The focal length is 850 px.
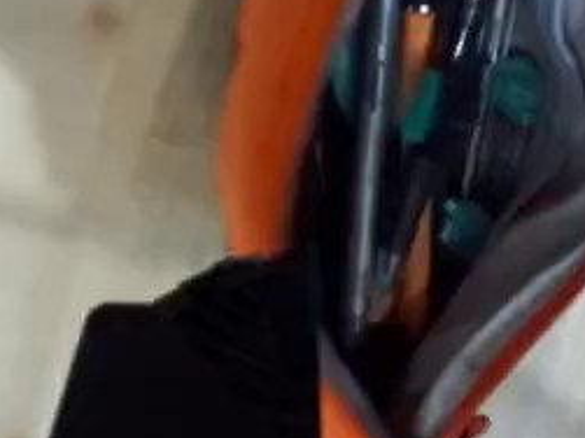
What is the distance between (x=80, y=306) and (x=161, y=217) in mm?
45

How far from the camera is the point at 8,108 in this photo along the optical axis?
0.917 ft

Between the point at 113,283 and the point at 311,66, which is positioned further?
the point at 113,283

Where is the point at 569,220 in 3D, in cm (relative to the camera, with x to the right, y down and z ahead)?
(7.8, 0.0, 23.5)

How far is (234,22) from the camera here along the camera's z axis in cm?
28.3

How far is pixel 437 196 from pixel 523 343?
0.061 m

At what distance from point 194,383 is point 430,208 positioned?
6.52 inches

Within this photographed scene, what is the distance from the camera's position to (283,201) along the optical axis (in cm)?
22.9

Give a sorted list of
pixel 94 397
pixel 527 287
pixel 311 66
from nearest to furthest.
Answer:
pixel 94 397 → pixel 311 66 → pixel 527 287

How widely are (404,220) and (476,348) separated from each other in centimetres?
4.8

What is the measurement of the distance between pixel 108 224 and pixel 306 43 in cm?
12.7

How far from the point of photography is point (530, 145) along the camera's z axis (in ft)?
0.916

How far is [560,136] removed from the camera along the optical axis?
10.08 inches

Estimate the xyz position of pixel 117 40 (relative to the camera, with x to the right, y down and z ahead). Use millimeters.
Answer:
(-57, -58, 278)

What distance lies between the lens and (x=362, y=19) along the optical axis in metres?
0.260

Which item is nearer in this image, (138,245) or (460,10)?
(460,10)

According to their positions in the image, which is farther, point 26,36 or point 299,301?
point 26,36

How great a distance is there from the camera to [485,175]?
29.4 centimetres

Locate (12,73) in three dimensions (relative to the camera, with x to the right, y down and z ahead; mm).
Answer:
(-89, -47, 275)

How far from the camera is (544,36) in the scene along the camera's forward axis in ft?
0.859

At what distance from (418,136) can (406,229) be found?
0.103 ft

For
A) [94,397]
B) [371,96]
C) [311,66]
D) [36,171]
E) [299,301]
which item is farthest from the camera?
[36,171]

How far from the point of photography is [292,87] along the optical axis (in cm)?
21.0
